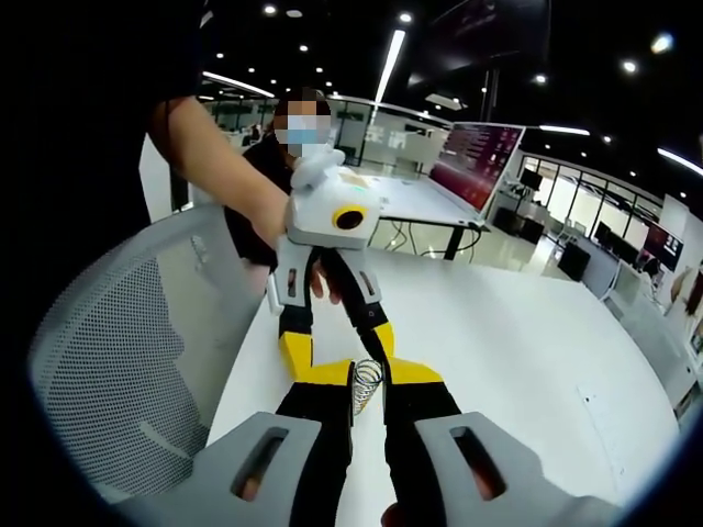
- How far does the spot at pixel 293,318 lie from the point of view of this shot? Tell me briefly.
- Looks like 6.6 in.
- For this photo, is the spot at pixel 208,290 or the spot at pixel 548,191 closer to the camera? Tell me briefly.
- The spot at pixel 208,290, I think.
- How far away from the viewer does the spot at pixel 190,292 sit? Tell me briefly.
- Close to 8.6 in.
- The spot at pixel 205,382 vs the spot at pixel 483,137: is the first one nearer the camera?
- yes
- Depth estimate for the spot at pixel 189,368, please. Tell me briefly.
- Depth: 7.3 in.
